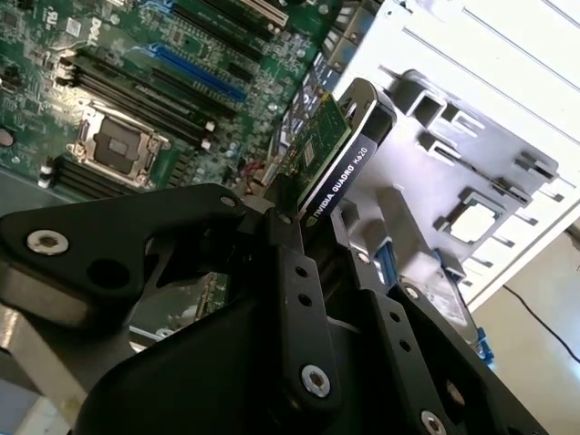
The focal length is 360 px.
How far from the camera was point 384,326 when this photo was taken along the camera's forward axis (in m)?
0.085

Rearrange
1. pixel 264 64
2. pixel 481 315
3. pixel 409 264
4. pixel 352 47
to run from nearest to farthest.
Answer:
1. pixel 352 47
2. pixel 409 264
3. pixel 264 64
4. pixel 481 315

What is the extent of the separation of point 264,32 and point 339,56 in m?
0.124

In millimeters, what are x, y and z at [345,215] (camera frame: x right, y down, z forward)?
(65, -2, 428)

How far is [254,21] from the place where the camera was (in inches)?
12.88

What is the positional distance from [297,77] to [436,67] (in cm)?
14.4

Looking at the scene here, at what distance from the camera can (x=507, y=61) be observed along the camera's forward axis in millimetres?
364

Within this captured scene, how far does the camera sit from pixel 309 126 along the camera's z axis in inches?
6.39

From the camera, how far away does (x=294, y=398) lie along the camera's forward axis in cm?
5.7

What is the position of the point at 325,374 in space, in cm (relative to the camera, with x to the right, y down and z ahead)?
(0.6, 2.8, 6.5)

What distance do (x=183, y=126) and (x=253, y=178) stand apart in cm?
9.1

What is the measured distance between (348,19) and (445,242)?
0.322 meters

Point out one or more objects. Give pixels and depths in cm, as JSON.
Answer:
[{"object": "green motherboard", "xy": [108, 53], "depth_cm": 34.5}, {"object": "gpu", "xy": [335, 150], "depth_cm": 12.6}, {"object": "grey tray", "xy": [412, 182], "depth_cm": 42.7}]

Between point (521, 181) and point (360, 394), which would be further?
point (521, 181)

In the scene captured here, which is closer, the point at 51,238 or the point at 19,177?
the point at 51,238

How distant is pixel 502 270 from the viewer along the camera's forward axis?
500 millimetres

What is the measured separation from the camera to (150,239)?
0.080 m

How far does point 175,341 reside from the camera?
66 mm
